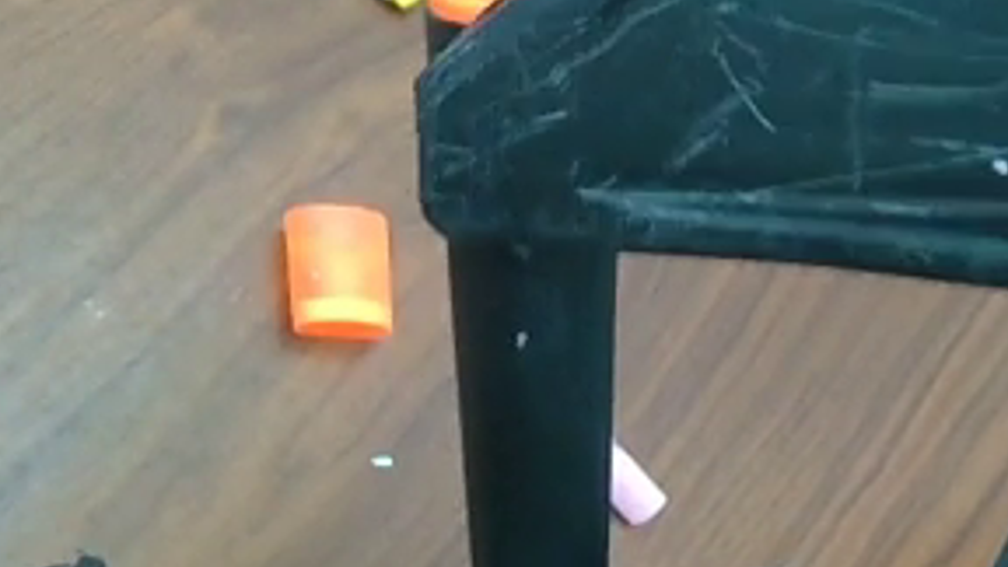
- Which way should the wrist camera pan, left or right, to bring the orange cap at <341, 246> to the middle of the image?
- left
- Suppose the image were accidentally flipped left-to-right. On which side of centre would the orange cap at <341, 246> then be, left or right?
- right
